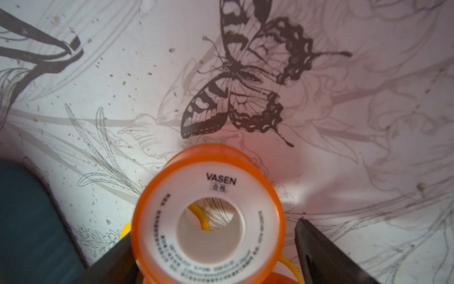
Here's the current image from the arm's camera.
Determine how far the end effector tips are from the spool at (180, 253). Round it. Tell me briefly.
1 in.
